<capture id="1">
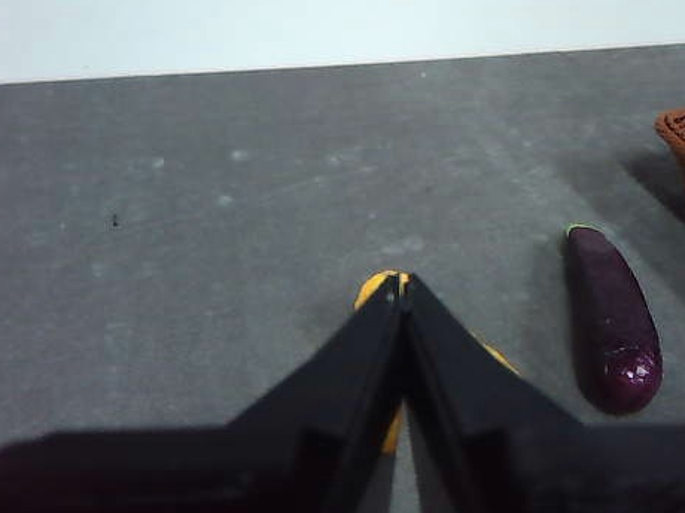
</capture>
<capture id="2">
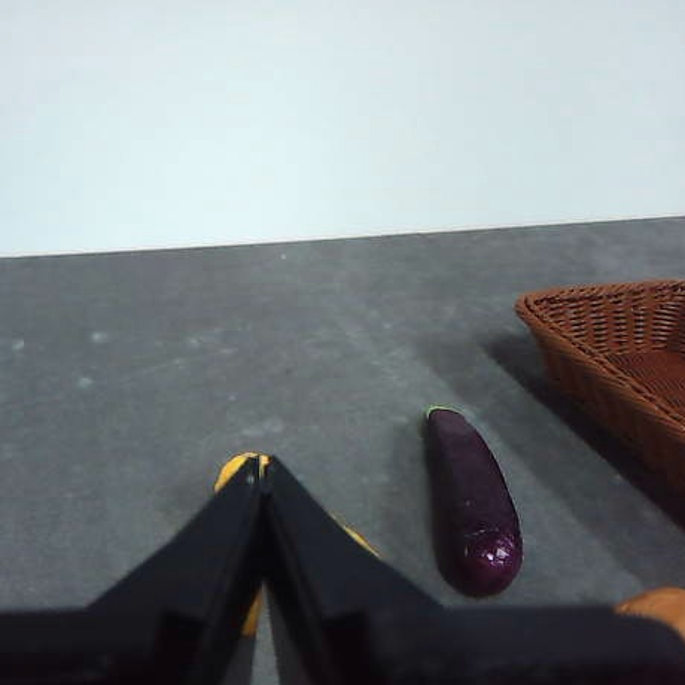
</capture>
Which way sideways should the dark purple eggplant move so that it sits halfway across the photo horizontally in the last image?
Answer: left
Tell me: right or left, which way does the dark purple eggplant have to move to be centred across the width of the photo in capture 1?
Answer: left
